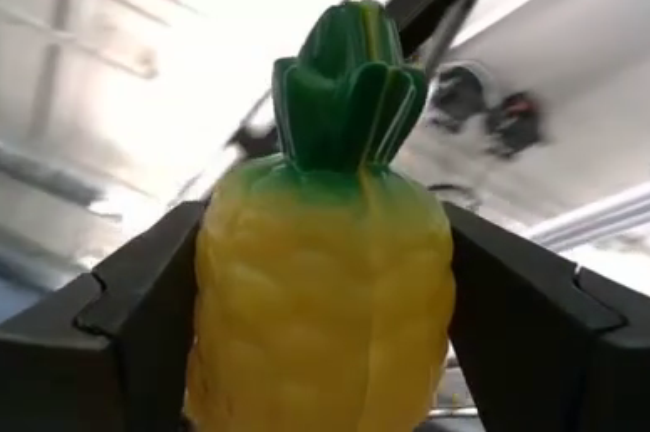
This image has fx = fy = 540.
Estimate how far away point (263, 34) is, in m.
2.848
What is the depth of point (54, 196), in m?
4.509
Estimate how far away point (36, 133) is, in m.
4.115
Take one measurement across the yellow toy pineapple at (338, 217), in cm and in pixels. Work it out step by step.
True size ≈ 4.0 cm
Endpoints: (205, 217), (444, 217)
Size in the image = 444 - 205 = 239 px
